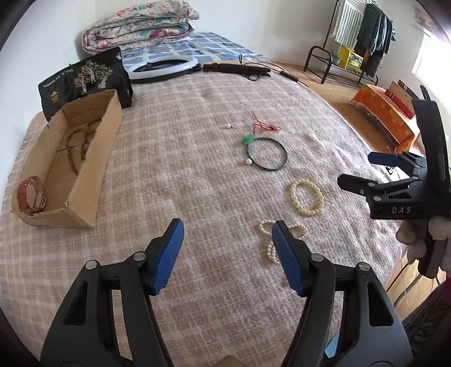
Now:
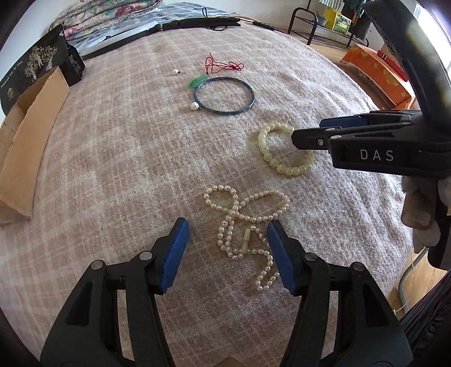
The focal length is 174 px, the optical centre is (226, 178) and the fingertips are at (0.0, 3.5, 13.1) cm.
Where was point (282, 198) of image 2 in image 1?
[304, 229]
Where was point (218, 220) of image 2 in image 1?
[267, 240]
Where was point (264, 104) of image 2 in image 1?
[293, 163]
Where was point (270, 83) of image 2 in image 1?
[297, 144]
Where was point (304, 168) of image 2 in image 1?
[317, 211]
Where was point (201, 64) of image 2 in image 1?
[247, 121]
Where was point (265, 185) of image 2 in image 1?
[294, 221]
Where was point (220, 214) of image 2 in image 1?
[268, 237]
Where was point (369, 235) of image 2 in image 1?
[357, 255]
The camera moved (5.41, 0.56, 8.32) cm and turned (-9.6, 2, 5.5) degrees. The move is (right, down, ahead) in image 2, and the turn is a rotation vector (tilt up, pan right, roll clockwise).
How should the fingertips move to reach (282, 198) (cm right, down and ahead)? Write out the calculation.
In image 1: (304, 229)
Lens distortion: too large to triangulate
Depth by eye ≈ 13.4 cm
Right of the camera ≈ 4.5 cm
Down from the camera ≈ 1.6 cm
From the fingertips = (right, down, depth) - fingertips = (4.5, 1.6, 13.4) - (0.0, 3.5, 13.1) = (4.5, -1.9, 0.3) cm
Between the fingers? maybe
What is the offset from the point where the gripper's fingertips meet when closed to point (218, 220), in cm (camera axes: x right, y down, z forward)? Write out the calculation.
In image 1: (267, 240)
Lens distortion: too large to triangulate
Depth by eye ≈ 12.5 cm
Right of the camera = (x - centre x) × depth / focal length = (218 - 226) × 12.5 / 174 = -0.6 cm
Down from the camera = (y - centre y) × depth / focal length = (220 - 178) × 12.5 / 174 = 3.0 cm
From the fingertips = (right, down, depth) - fingertips = (-0.6, 3.0, 12.5) - (0.0, 3.5, 13.1) = (-0.6, -0.5, -0.6) cm
Between the fingers? yes
